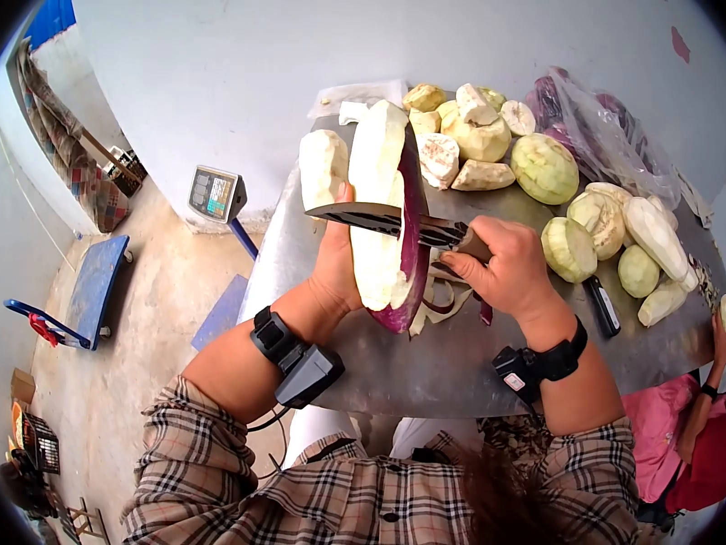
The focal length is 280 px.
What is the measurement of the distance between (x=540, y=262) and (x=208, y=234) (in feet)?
5.439

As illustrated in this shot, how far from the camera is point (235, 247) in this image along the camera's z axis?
1355mm

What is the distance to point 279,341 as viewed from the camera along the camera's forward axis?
24.1 centimetres

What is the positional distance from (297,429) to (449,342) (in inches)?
18.50

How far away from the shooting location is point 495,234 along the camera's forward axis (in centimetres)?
22.4

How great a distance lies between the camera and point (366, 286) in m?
0.246

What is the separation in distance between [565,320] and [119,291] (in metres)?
2.125

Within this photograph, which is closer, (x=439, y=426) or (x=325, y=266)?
(x=325, y=266)

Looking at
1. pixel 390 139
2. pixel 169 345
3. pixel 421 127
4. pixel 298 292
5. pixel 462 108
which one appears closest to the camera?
pixel 390 139

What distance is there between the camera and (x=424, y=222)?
22.8 centimetres

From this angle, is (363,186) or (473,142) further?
(473,142)

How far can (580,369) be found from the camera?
0.661ft

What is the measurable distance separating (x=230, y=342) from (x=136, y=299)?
1613mm

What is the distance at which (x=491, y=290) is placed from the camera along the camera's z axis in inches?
8.95

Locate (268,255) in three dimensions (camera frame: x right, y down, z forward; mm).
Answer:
(-137, -25, 388)

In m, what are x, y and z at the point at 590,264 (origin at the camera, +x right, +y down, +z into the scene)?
(0.324, -0.011, 0.299)

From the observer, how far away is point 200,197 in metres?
0.748

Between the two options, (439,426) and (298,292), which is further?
(439,426)

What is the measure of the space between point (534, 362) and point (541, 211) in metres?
0.312

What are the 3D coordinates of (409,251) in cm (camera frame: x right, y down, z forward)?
(3.7, -1.7, 22.0)

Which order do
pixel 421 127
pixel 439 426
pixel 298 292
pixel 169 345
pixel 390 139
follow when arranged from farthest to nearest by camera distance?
pixel 169 345 → pixel 439 426 → pixel 421 127 → pixel 298 292 → pixel 390 139

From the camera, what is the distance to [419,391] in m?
0.286

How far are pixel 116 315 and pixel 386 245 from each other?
192.6 cm
